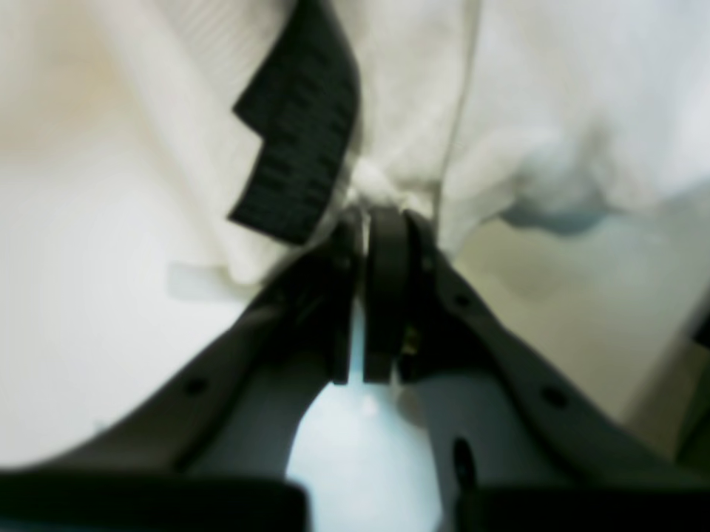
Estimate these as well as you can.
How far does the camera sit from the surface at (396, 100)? 12 centimeters.
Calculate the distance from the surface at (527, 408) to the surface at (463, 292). 4 centimeters.
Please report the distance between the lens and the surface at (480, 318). 8 centimeters.
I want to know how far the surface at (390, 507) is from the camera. 17 centimeters.
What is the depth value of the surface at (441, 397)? 9 centimeters.
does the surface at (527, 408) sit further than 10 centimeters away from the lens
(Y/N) N.
